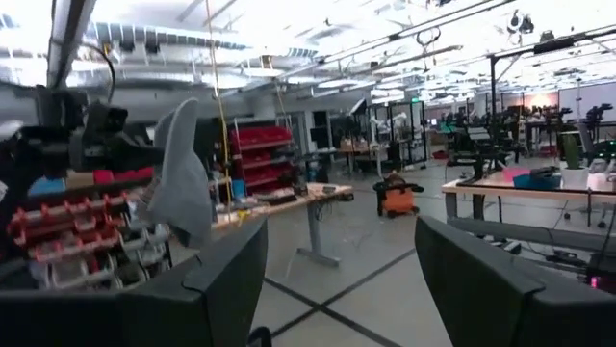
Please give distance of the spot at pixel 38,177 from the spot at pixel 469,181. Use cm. 262
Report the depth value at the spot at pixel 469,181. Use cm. 248
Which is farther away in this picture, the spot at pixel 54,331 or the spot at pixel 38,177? spot at pixel 38,177
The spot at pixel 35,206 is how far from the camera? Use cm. 184
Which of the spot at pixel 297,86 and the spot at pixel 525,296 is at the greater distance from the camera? spot at pixel 297,86
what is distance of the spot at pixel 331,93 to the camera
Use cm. 601
